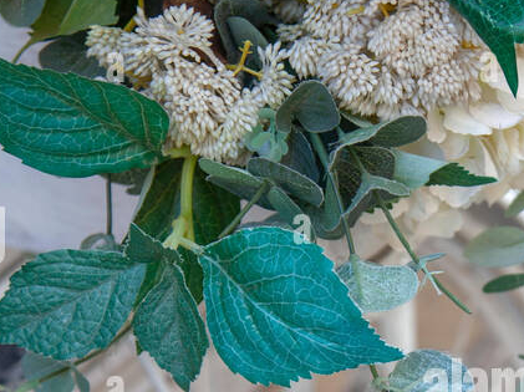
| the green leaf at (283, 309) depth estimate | 31.0 inches |
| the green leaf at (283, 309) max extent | 3.0 inches |
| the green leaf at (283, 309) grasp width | 2.0 inches |
